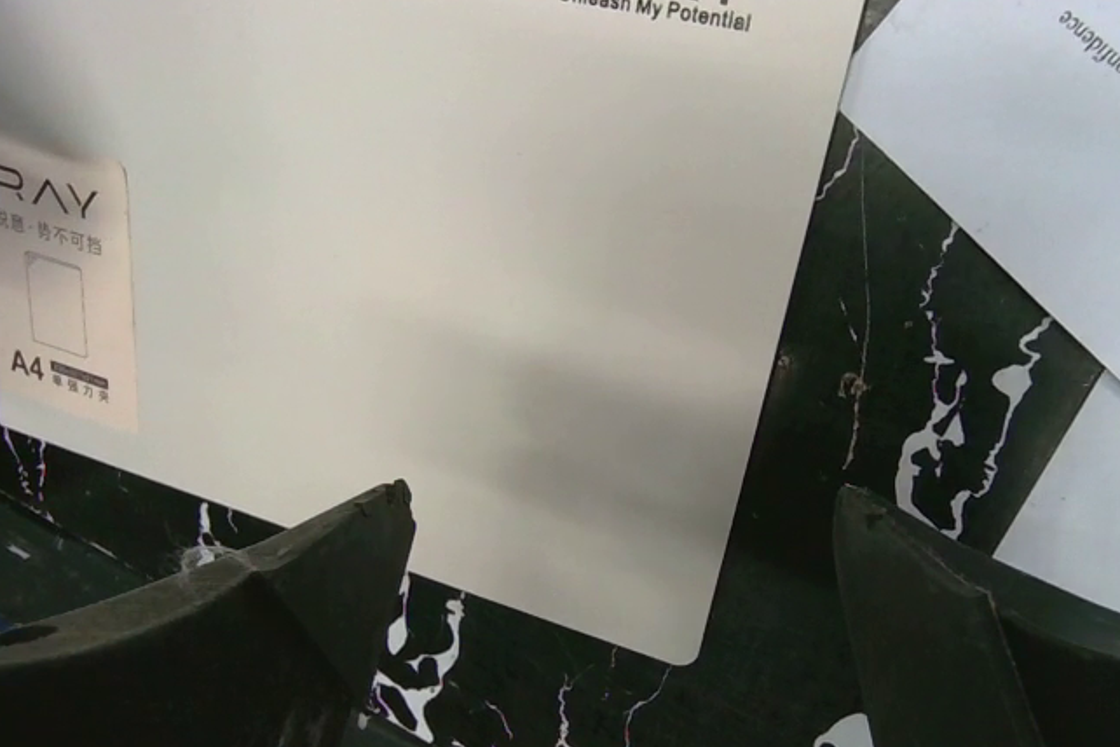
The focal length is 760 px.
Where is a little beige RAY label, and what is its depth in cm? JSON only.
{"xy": [51, 236], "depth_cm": 21.1}
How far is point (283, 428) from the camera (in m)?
0.212
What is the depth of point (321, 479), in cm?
21.5
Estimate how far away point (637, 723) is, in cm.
21.1
